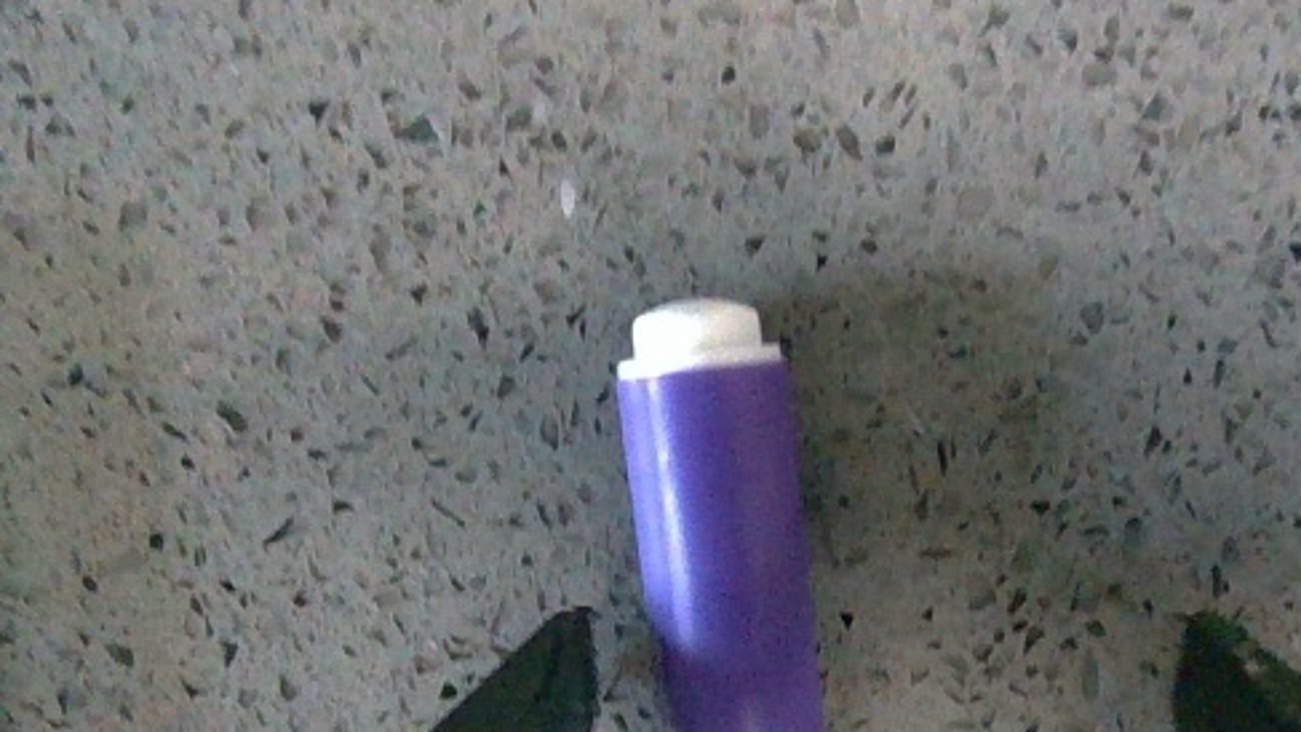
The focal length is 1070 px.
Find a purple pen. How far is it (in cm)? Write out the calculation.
Position in the image: (703, 388)
Edges: (666, 691), (817, 672)
Size in the image = sqrt((817 - 666)**2 + (691 - 672)**2) = 152 px
Actual size ~ 1.4 cm
Depth = focal length * actual size / size in the image = 1070 * 1.4 / 152 = 9.9 cm
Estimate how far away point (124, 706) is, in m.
0.106
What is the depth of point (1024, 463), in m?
0.102
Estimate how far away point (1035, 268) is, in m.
0.102
